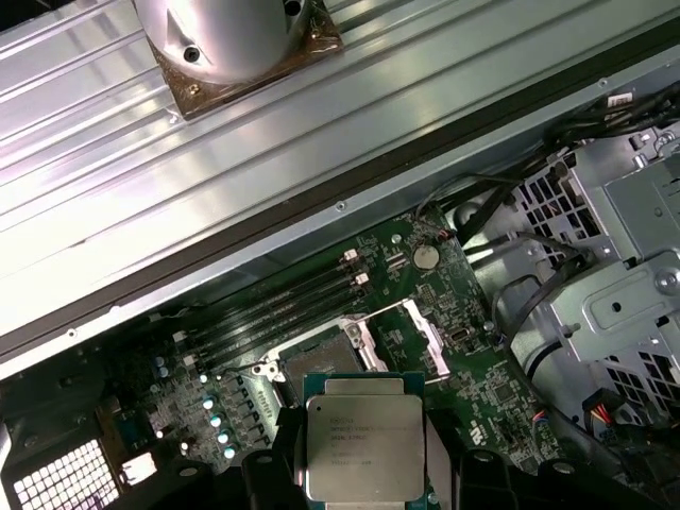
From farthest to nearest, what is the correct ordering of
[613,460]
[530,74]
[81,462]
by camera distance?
[530,74] > [613,460] > [81,462]

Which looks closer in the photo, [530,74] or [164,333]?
[164,333]

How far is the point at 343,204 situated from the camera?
19.5 cm

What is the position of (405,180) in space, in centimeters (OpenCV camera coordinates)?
(3.0, -3.8, 19.6)

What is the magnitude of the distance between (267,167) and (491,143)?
224mm

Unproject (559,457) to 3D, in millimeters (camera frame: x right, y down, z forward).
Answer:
(171, 153, 324)

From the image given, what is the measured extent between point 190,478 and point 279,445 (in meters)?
0.035

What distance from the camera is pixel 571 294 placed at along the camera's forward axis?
255 mm

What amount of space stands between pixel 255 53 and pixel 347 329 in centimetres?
23.8

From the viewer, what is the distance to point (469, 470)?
10.4cm

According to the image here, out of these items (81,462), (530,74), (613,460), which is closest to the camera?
(81,462)

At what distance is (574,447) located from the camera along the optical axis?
0.335 metres

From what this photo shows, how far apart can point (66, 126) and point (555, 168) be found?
16.18 inches

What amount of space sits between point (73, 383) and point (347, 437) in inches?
7.99

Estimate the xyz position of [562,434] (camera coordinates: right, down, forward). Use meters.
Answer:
(0.180, 0.140, 0.336)

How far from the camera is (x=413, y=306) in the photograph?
0.293 m

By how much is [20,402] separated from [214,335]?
5.38 inches

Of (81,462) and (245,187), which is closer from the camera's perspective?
(81,462)

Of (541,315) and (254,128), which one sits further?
(254,128)

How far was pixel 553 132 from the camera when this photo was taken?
28.5 centimetres

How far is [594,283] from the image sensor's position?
0.255 metres

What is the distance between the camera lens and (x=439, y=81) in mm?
373

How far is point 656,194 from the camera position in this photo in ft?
0.849
